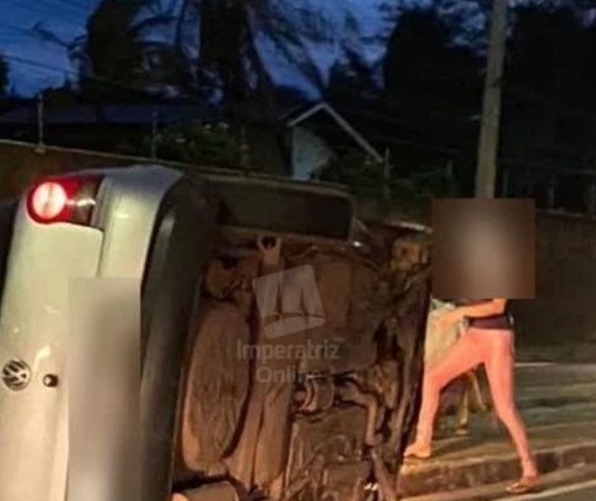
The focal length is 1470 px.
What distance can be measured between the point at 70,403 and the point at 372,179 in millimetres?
26075

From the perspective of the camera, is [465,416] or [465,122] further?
[465,122]

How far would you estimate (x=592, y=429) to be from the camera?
13.5 m

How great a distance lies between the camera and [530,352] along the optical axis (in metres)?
30.3

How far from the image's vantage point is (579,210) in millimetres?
43957

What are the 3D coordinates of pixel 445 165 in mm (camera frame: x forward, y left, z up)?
(40887, -4085, 2351)

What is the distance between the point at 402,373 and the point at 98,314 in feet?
9.01

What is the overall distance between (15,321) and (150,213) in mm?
644

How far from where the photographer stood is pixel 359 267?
7088mm

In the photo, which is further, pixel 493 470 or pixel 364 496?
pixel 493 470

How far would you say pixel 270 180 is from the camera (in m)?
6.33

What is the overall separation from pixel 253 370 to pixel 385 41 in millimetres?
41155

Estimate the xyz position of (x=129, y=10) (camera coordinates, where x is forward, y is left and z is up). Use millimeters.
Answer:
(31025, 3541, 5037)

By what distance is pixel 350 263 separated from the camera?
6951 mm

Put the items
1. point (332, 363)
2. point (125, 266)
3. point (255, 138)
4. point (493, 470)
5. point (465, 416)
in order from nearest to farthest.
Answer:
point (125, 266) → point (332, 363) → point (493, 470) → point (465, 416) → point (255, 138)

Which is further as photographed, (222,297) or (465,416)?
(465,416)

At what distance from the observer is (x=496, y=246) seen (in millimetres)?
8877

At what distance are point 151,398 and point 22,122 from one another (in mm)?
28378

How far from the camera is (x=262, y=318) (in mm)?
6249

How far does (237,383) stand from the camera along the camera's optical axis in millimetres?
6045

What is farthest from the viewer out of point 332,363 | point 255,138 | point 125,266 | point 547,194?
point 547,194

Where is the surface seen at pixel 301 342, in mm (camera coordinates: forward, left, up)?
(6592, -17, -413)

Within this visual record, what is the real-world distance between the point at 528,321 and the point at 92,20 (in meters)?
11.7
